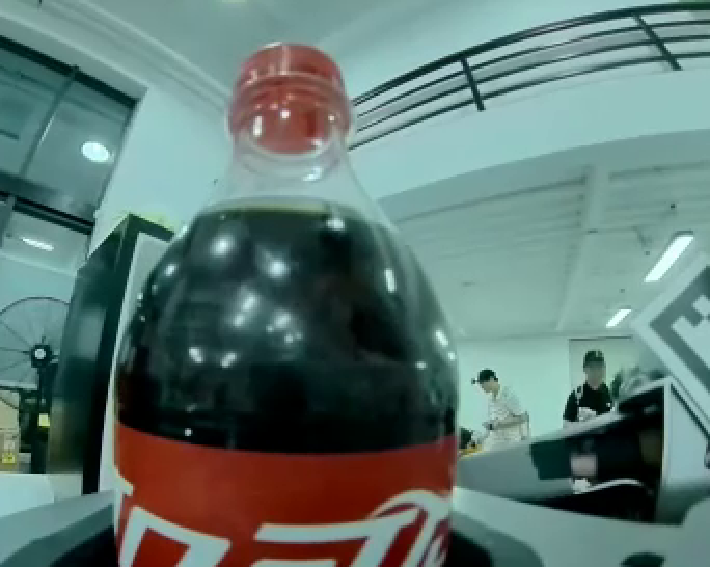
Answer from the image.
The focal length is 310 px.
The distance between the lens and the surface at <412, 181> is 7.9 ft.
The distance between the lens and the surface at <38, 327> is 6.4 ft.
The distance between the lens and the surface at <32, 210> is 7.0 ft.
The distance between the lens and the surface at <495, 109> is 7.2 ft.
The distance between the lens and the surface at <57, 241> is 7.6 ft.
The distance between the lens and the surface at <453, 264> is 13.2 ft.
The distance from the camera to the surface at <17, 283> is 6.3 ft.
